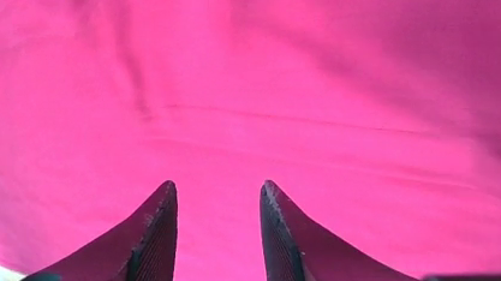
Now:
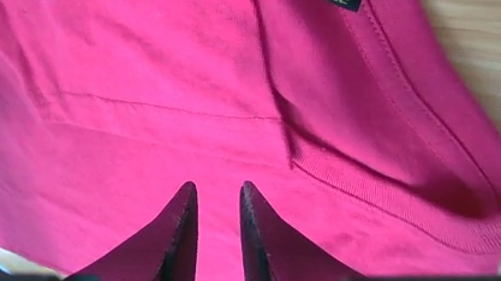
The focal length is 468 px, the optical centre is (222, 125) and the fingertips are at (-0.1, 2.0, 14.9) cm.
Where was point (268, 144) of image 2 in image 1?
[458, 163]
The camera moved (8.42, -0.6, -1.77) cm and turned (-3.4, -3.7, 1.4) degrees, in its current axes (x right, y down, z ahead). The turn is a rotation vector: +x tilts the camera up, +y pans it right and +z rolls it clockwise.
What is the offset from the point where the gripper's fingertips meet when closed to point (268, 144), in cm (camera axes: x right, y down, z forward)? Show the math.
Match in image 1: (458, 163)
Lens distortion: small
With the camera's turn undone = (458, 163) rotated by (3.4, 3.7, -1.4) degrees = (497, 130)
Parallax in x = 497 - 268 = 229 px
Pixels from centre = 497 - 222 = 275 px
Depth = (focal length · move right - pixels from centre · move ahead) / parallax = (468 · 8.42 - 275 · (-1.77)) / 229 = (3940.56 - (-486.75)) / 229 = 4427.31 / 229 = 19.3 cm
Right of the camera = (x - centre x) · depth / focal length = (268 - 222) · 19.3 / 468 = 1.9 cm
Down from the camera = (y - centre y) · depth / focal length = (144 - 125) · 19.3 / 468 = 0.8 cm
Offset = (right, down, depth) - fingertips = (1.9, 0.8, 19.3) - (-0.1, 2.0, 14.9) = (2.0, -1.2, 4.4) cm
Is that point where the fingertips would close? no
